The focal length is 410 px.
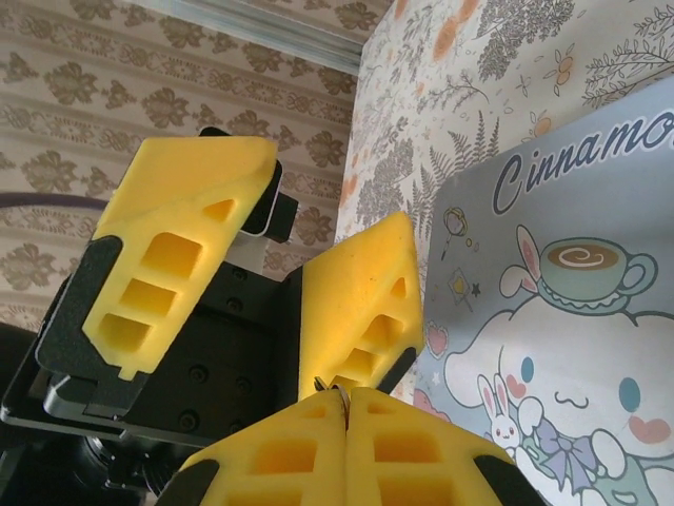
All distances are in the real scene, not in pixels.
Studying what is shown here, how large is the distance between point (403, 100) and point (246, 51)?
14.85 inches

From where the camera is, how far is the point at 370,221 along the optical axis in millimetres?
506

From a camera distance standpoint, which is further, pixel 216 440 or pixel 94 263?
pixel 216 440

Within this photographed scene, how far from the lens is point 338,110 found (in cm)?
75.4

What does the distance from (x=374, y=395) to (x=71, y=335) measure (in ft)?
0.225

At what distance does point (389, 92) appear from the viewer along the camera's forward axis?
20.52 inches

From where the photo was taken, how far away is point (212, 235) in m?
0.089

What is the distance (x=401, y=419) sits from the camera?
7.6 cm

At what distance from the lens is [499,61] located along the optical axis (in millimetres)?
306

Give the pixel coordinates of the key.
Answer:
[335, 387]

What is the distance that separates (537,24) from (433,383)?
247 mm

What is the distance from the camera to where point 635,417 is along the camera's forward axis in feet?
0.328

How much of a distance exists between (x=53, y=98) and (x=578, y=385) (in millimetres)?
756

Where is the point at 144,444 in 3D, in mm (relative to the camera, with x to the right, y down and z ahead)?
(-69, 67, 143)

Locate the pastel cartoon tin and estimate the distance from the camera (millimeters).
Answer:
(548, 316), 130 millimeters

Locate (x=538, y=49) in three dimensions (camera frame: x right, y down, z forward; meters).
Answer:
(0.131, -0.134, 0.268)

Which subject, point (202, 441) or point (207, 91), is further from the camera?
point (207, 91)

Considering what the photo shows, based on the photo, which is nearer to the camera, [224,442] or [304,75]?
[224,442]

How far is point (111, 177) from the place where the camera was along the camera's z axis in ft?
2.068
